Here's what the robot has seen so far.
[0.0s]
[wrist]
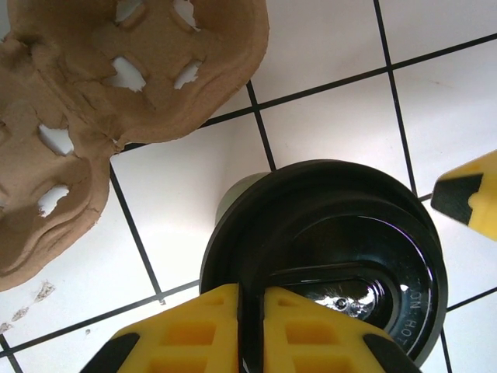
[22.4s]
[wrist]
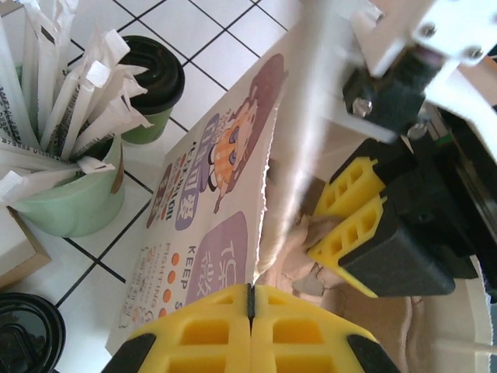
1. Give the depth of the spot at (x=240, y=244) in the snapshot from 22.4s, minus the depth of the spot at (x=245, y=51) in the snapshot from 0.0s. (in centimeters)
-3.9cm.
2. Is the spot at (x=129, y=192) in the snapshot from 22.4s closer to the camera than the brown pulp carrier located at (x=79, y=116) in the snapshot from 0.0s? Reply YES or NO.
NO.
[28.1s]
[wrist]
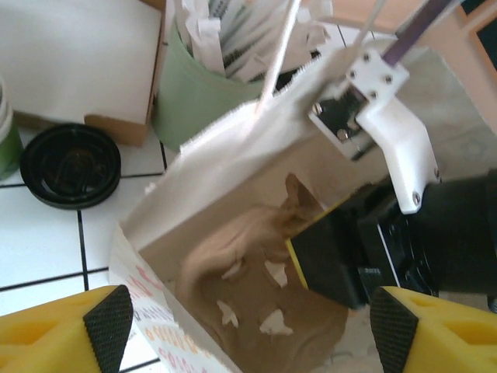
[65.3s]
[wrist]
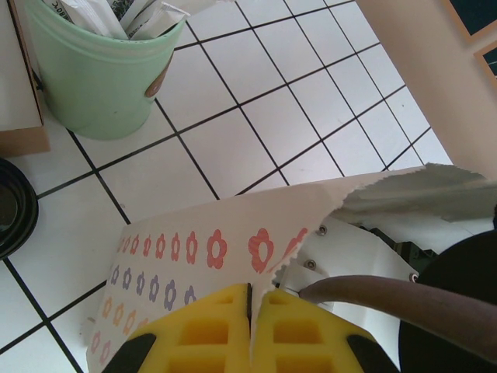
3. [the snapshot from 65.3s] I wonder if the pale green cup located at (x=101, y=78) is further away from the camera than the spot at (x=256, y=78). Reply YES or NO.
NO.
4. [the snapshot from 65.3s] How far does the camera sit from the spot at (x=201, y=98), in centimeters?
38.8cm.
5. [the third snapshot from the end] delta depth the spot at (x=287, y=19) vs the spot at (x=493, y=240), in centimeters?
46.8cm.
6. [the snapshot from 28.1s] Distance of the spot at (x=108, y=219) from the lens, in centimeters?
33.6cm.
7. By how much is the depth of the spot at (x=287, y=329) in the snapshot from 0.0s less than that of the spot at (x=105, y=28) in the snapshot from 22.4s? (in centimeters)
37.0cm.
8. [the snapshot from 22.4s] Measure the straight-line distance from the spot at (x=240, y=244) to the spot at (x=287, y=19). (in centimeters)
57.9cm.
